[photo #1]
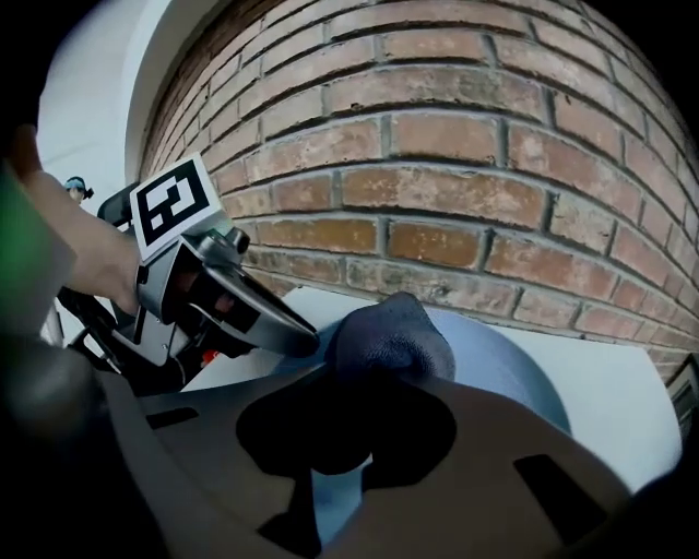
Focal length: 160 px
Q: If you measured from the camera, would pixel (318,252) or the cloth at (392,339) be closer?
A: The cloth at (392,339).
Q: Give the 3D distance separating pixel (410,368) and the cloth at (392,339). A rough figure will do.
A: About 2 cm.
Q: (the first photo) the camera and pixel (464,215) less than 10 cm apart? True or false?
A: False.
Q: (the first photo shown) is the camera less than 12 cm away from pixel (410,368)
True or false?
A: True.
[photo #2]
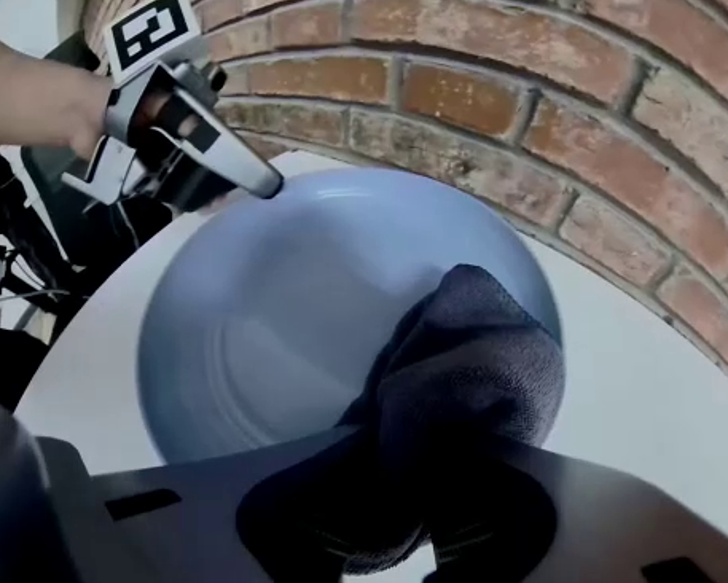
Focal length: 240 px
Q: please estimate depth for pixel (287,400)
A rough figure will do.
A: About 14 cm.
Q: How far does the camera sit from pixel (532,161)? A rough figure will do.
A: About 16 cm.
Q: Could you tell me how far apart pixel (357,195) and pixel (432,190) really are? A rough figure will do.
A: About 6 cm.
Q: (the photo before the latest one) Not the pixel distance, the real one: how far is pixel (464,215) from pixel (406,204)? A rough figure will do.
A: About 6 cm.
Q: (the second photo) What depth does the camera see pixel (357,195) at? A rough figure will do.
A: About 20 cm.
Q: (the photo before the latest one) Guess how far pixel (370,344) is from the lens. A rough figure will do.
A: About 8 cm.
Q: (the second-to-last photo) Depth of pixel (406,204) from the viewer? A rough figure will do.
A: About 17 cm.
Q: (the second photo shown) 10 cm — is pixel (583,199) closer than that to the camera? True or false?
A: False.
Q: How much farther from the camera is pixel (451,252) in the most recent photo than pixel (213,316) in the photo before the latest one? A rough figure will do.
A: 8 cm.
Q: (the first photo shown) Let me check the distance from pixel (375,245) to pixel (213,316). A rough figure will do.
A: About 19 cm.
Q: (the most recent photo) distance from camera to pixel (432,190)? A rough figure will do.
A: About 19 cm.
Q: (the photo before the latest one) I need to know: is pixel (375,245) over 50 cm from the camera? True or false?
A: False.
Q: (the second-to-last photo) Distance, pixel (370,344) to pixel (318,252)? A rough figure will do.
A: About 20 cm.
